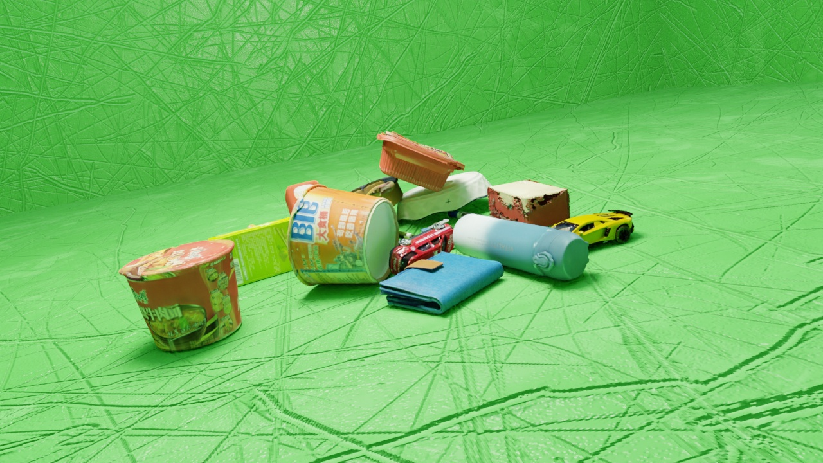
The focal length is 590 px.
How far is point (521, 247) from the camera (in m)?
0.758
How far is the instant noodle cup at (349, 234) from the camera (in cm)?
84.7
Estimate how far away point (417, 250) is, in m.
0.841
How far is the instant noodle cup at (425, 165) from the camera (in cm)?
111.7
